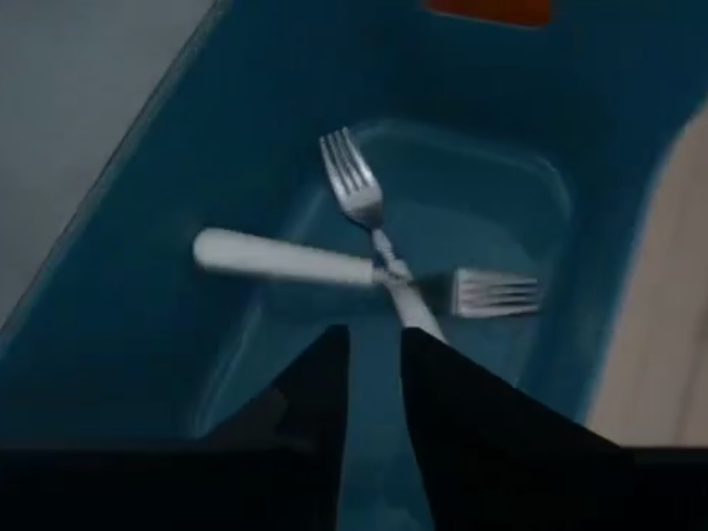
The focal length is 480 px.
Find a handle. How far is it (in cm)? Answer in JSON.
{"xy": [229, 251], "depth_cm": 22.9}
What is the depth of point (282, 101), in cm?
24.7
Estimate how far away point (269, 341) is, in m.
0.262
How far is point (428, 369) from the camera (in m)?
0.084
